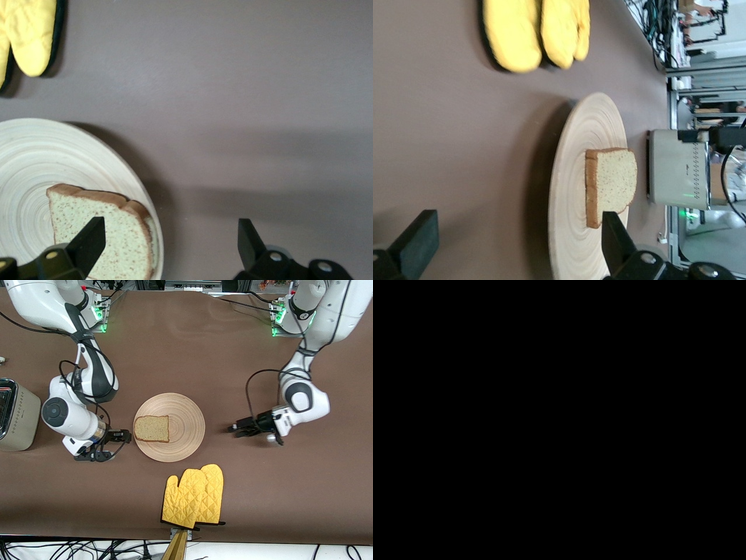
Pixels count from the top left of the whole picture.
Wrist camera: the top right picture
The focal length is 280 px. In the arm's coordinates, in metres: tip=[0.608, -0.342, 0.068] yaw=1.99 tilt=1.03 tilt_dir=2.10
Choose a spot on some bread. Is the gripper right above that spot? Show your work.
Bread: pixel (615, 184)
Spot straight below the gripper: (438, 198)
Error right in the image ≈ 0.272 m
Error up in the image ≈ -0.047 m, after correcting for the viewing angle (in raw pixels, the point is above the landing spot)
Image right, in the arm's axes = (cos(yaw), sin(yaw)) = (cos(1.99), sin(1.99)) = (-0.407, 0.913)
Image up, in the arm's axes = (-sin(yaw), cos(yaw)) = (-0.913, -0.407)
Move = error right × image right + error up × image up = 0.272 × (-0.407, 0.913) + (-0.047) × (-0.913, -0.407) = (-0.068, 0.267) m
Target = tip + move = (0.608, -0.342) + (-0.068, 0.267) = (0.540, -0.075) m
Length of the move = √((-0.068)² + 0.267²) = 0.276 m
Lined up (within 0.02 m)? 0.276 ≥ 0.02, so no
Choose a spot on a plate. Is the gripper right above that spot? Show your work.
Plate: pixel (576, 173)
Spot straight below the gripper: (438, 198)
Error right in the image ≈ 0.196 m
Error up in the image ≈ -0.018 m, after correcting for the viewing angle (in raw pixels, the point is above the landing spot)
Image right, in the arm's axes = (cos(yaw), sin(yaw)) = (cos(1.99), sin(1.99)) = (-0.407, 0.913)
Image up, in the arm's axes = (-sin(yaw), cos(yaw)) = (-0.913, -0.407)
Move = error right × image right + error up × image up = 0.196 × (-0.407, 0.913) + (-0.018) × (-0.913, -0.407) = (-0.063, 0.186) m
Target = tip + move = (0.608, -0.342) + (-0.063, 0.186) = (0.545, -0.156) m
Length of the move = √((-0.063)² + 0.186²) = 0.196 m
Lined up (within 0.02 m)? 0.196 ≥ 0.02, so no
